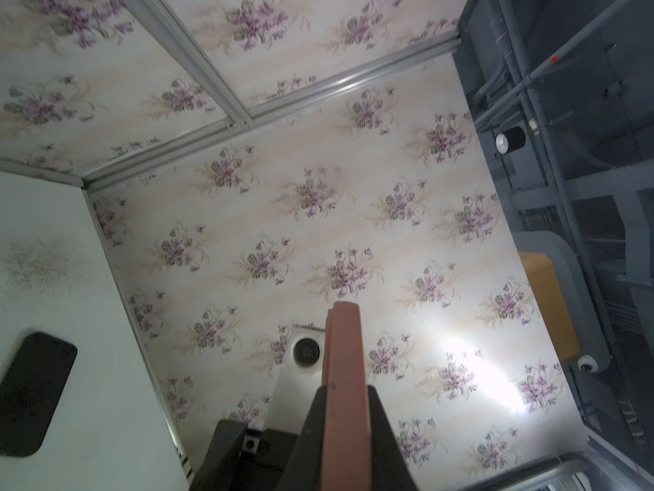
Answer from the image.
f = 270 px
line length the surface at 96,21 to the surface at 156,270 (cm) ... 50.2
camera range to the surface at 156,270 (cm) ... 74.0
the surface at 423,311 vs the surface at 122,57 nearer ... surface at 122,57
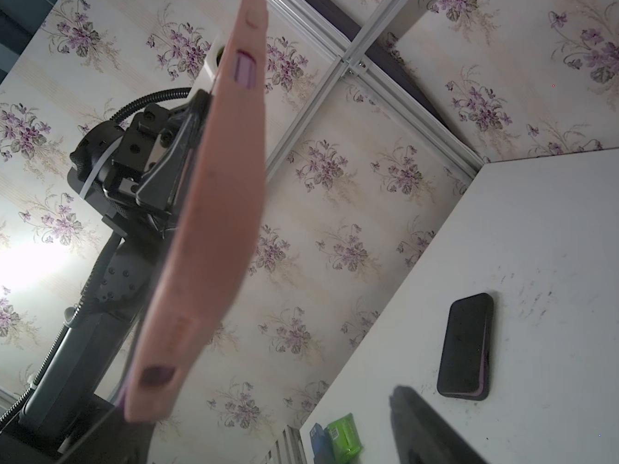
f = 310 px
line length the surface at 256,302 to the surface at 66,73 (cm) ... 62.5
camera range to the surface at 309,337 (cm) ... 77.2
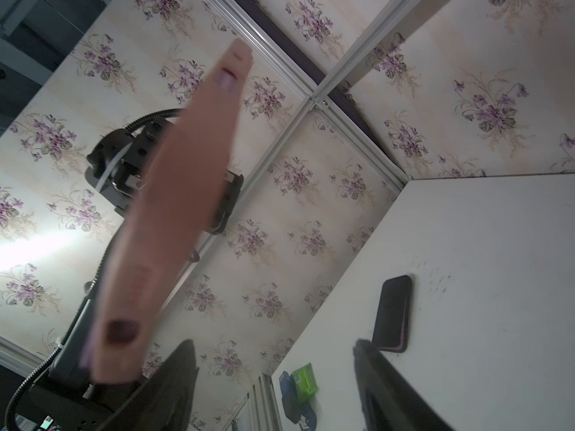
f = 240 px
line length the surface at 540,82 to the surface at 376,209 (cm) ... 47.6
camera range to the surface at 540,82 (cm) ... 39.9
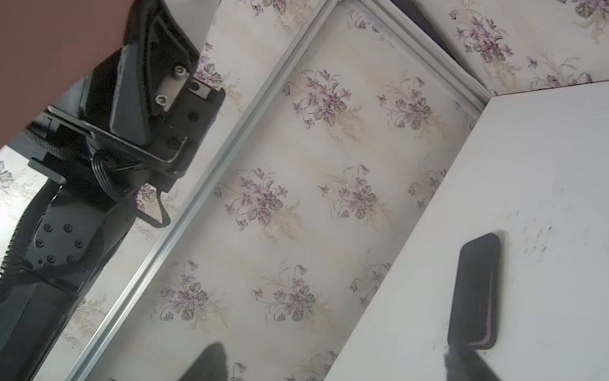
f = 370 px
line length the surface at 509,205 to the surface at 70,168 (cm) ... 55.0
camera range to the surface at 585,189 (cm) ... 44.5
